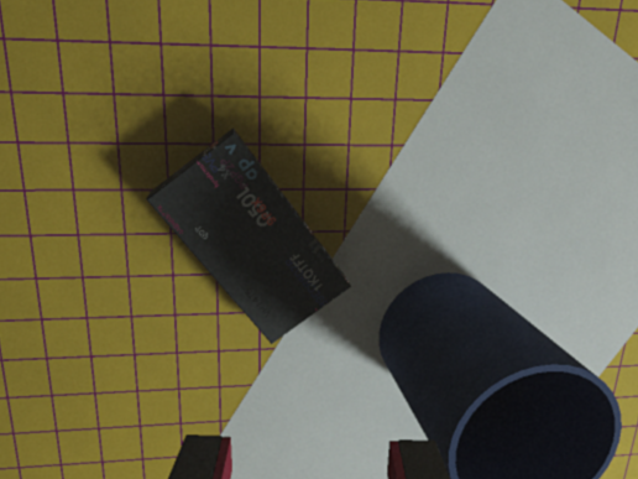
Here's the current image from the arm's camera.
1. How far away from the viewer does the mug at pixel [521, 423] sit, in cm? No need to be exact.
30 cm.
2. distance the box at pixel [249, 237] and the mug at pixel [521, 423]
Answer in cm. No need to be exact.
18 cm.
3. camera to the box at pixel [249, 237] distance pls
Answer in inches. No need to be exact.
11 in.
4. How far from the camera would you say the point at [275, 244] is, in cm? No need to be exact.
29 cm.
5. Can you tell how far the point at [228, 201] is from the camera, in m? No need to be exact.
0.28 m.
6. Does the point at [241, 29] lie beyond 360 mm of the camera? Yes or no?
No.
